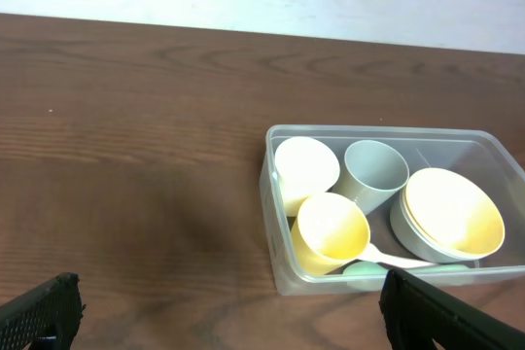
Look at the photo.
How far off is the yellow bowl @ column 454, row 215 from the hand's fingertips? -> 427 mm
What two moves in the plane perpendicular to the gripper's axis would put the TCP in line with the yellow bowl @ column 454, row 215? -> right 296 mm, then down 151 mm
